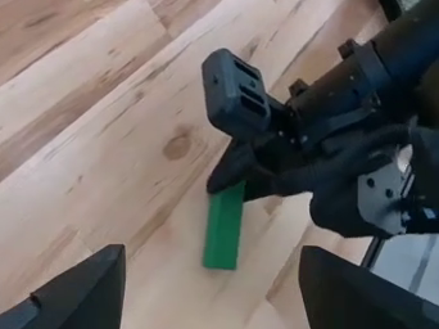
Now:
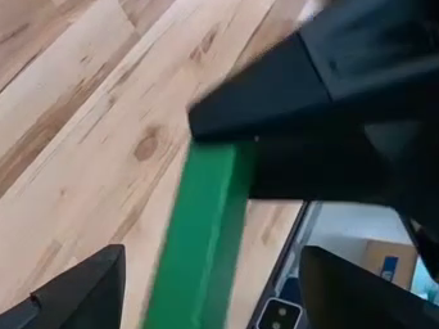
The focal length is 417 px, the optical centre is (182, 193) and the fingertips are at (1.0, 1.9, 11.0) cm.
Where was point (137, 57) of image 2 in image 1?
[169, 57]
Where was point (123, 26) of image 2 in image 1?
[155, 27]
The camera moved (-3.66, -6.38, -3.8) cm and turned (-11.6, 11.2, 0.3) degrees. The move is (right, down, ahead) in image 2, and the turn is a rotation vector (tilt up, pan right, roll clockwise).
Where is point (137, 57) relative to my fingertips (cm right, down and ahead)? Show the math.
Same point in image 1: (169, 57)
Lens distortion: small
Without the rotation = (169, 57) rotated by (11.6, -11.2, -0.3) degrees = (79, -50)
Parallax in y = -50 - 57 = -107 px
Pixels from centre = -50 - 193 = -243 px
Depth = (focal length · move down - pixels from centre · move ahead) / parallax = (417 · (-6.38) - (-243) · (-3.8)) / (-107) = (-2660.46 - 923.4) / (-107) = -3583.86 / (-107) = 33.5 cm
Right of the camera = (x - centre x) · depth / focal length = (137 - 182) · 33.5 / 417 = -3.6 cm
Down from the camera = (y - centre y) · depth / focal length = (57 - 193) · 33.5 / 417 = -10.9 cm
Offset = (right, down, depth) - fingertips = (-3.6, -10.9, 33.5) - (1.0, 1.9, 11.0) = (-4.6, -12.8, 22.5) cm
Between the fingers? no
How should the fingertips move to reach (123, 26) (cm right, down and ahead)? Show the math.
Same point in image 1: (155, 27)
Lens distortion: small
Without the rotation = (155, 27) rotated by (11.6, -11.2, -0.3) degrees = (61, -89)
Parallax in y = -89 - 26 = -115 px
Pixels from centre = -89 - 193 = -282 px
Depth = (focal length · move down - pixels from centre · move ahead) / parallax = (417 · (-6.38) - (-282) · (-3.8)) / (-115) = (-2660.46 - 1071.6) / (-115) = -3732.06 / (-115) = 32.5 cm
Right of the camera = (x - centre x) · depth / focal length = (123 - 182) · 32.5 / 417 = -4.6 cm
Down from the camera = (y - centre y) · depth / focal length = (26 - 193) · 32.5 / 417 = -13.0 cm
Offset = (right, down, depth) - fingertips = (-4.6, -13.0, 32.5) - (1.0, 1.9, 11.0) = (-5.6, -14.9, 21.5) cm
Between the fingers? no
